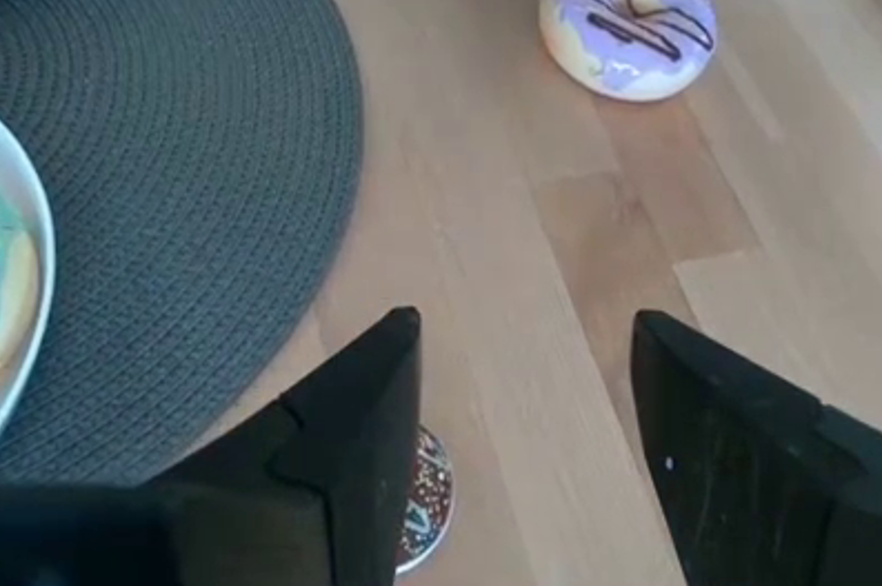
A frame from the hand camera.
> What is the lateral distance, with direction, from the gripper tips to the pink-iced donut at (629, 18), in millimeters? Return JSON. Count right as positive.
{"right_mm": 62}
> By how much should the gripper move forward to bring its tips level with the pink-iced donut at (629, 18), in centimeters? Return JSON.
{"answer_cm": 24.0}
